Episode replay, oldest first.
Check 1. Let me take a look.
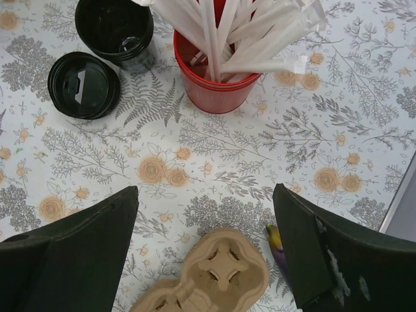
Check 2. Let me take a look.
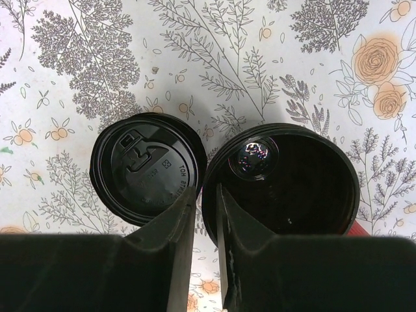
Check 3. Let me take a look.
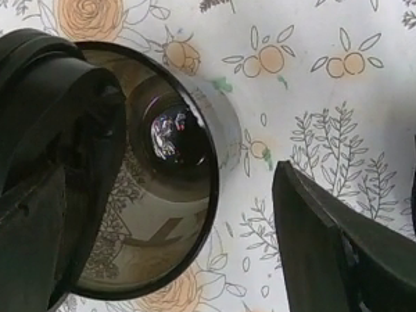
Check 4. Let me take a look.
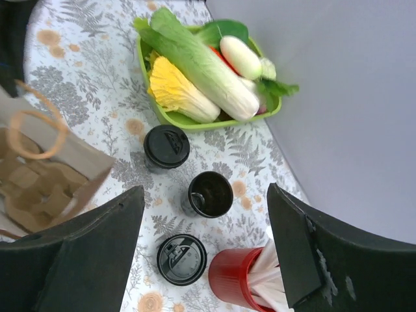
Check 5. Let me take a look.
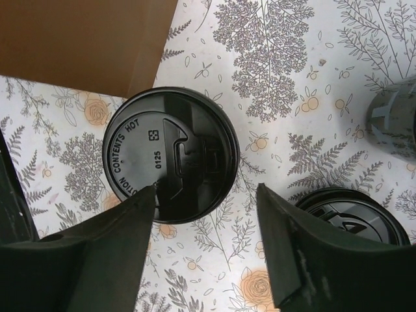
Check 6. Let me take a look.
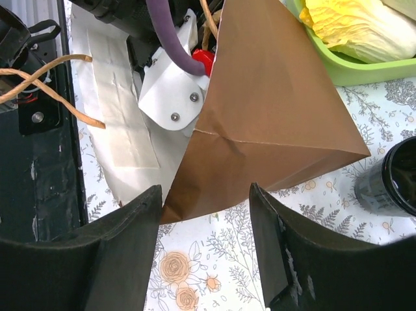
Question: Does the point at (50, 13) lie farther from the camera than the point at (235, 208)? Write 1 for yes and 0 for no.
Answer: 1

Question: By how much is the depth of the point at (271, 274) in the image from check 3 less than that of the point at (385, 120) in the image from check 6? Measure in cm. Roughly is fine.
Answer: 12 cm

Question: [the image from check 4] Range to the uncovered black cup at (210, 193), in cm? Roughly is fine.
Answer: about 55 cm

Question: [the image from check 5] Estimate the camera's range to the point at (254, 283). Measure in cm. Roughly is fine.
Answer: about 27 cm

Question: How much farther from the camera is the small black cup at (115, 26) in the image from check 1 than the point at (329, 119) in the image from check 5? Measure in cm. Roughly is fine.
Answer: 11 cm

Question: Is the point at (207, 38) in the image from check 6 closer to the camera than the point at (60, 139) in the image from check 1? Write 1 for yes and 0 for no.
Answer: 1

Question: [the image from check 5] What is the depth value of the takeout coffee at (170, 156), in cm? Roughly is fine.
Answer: about 16 cm

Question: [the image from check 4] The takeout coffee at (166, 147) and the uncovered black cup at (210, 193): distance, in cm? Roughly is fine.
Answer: about 15 cm

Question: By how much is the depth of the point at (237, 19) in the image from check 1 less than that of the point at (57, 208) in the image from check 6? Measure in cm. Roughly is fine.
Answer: 12 cm

